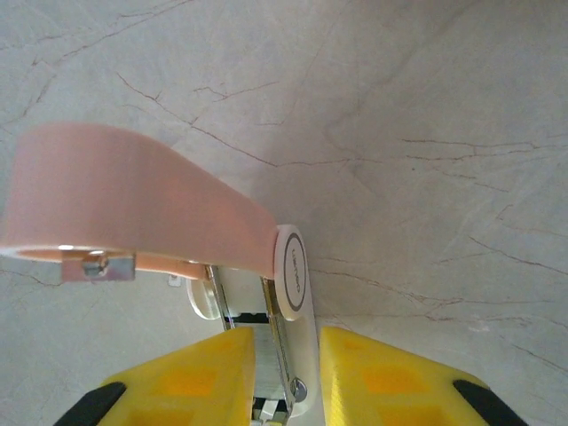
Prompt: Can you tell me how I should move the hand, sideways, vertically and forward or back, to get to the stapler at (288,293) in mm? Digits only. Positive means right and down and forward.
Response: (+1, -16, +2)

